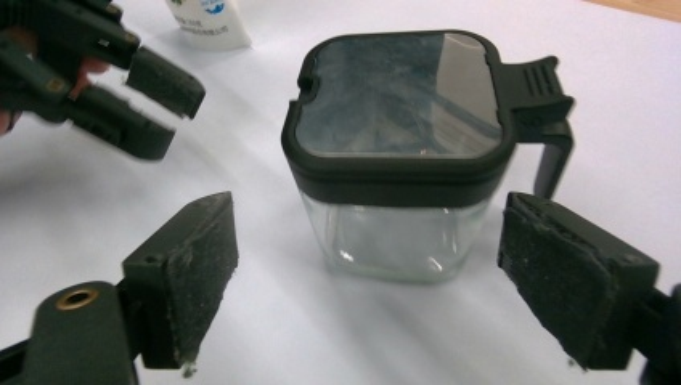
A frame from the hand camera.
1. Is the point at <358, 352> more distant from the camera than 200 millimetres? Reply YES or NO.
NO
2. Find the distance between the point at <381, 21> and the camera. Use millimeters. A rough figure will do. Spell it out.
three hundred eleven millimetres
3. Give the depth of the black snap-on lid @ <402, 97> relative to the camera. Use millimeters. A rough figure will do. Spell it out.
one hundred twenty-one millimetres
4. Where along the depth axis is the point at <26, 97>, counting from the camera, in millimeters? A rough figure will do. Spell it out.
one hundred forty-seven millimetres
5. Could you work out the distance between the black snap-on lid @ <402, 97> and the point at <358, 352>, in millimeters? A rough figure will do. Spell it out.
one hundred eight millimetres
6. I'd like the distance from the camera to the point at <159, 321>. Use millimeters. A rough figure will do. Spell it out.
sixty-four millimetres
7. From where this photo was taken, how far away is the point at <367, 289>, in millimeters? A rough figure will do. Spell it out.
one hundred sixty-eight millimetres
